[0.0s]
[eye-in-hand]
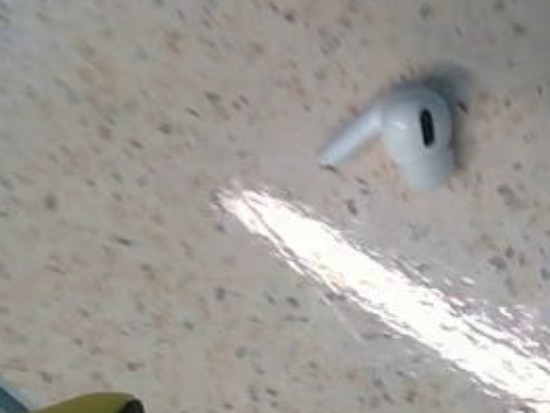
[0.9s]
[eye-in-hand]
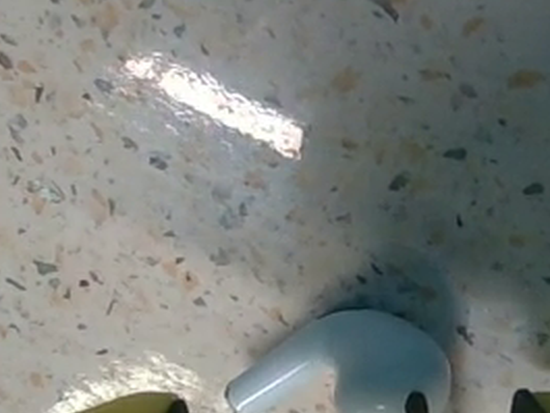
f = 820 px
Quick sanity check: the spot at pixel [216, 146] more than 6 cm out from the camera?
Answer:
Yep.
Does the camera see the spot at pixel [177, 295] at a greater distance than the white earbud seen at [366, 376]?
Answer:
Yep.
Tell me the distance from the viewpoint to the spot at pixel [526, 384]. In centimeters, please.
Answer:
Approx. 10.5 cm.
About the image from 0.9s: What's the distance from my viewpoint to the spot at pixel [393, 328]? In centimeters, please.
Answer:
Approx. 10.3 cm.
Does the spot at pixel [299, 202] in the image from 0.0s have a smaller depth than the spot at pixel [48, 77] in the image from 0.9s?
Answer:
Nope.
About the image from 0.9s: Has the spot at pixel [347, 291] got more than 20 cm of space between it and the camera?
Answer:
Nope.
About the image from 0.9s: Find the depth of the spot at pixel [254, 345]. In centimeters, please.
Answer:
Approx. 12.0 cm.
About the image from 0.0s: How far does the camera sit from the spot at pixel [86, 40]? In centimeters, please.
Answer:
Approx. 22.4 cm.
